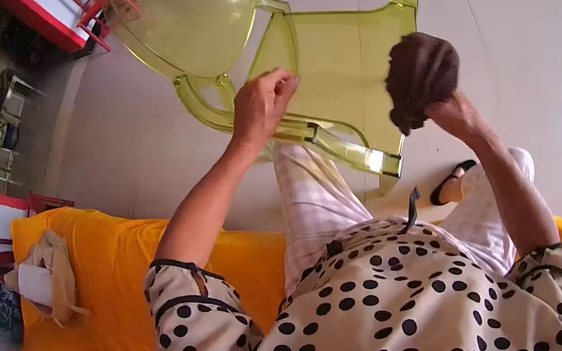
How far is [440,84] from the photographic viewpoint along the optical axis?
0.905 ft

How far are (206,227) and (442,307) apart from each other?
28.5 centimetres

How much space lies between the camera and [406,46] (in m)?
0.310

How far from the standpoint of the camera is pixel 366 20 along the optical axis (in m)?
0.670

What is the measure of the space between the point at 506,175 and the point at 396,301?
0.681ft

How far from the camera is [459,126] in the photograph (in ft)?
0.905

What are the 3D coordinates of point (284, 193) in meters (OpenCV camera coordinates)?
(0.007, 0.039, 0.590)

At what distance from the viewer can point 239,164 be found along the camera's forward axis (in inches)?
14.50

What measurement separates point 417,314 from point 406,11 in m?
0.735

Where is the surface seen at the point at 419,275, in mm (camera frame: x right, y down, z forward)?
(148, 114, 260)

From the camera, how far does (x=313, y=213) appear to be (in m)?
0.547

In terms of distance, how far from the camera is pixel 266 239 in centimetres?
56.9

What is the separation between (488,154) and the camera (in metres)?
0.263

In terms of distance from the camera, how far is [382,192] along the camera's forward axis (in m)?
0.961

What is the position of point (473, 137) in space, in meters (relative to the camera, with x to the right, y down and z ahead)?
(0.230, -0.046, 0.269)
